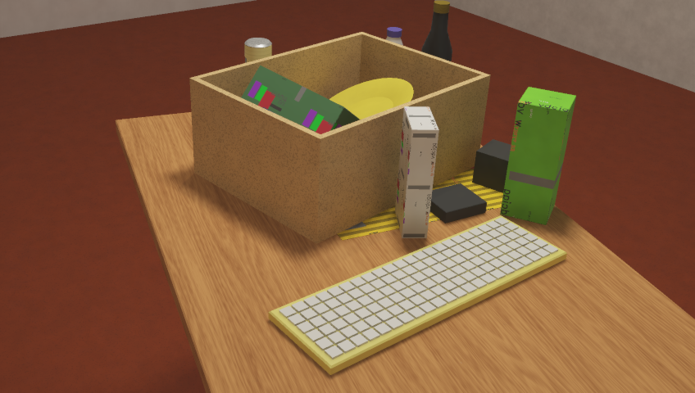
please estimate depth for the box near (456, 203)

~4.1 feet

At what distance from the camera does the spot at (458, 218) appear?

~4.1 feet

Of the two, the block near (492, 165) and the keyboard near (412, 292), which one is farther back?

the block

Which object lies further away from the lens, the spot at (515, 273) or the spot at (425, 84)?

the spot at (425, 84)

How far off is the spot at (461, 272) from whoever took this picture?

~3.6 feet

